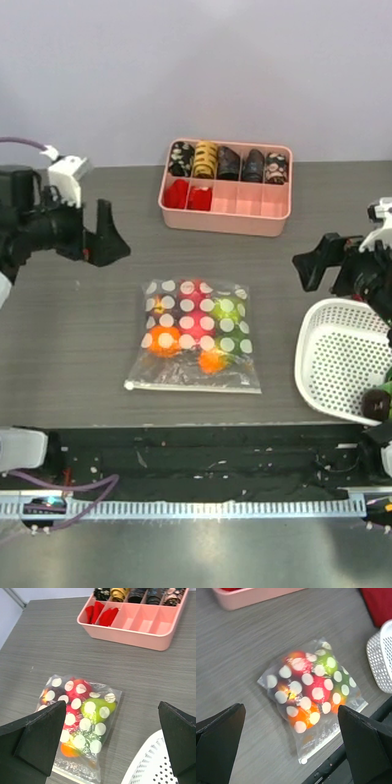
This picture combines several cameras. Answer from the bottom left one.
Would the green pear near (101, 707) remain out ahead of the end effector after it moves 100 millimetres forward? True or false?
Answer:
True
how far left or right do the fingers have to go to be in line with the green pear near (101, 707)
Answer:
About 29 millimetres to the left, I think.
